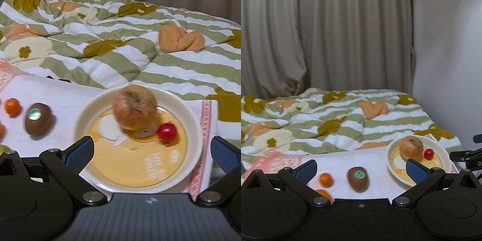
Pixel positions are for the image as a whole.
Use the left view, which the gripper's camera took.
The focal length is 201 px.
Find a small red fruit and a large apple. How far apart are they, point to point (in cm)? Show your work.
Small red fruit: pixel (167, 132), depth ≈ 30.0 cm
Large apple: pixel (135, 111), depth ≈ 28.5 cm
Gap across the image ≈ 5.9 cm
Depth gap = 30.0 − 28.5 = 1.5 cm
Total distance = √(gap across the image² + depth gap²) = √(5.9² + 1.5²) = 6.1 cm
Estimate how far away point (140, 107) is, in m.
0.290
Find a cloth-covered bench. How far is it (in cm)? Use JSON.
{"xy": [62, 98], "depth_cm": 37.6}
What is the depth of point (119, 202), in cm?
5.4
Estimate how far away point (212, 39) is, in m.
0.894
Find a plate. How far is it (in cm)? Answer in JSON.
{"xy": [195, 141], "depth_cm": 29.2}
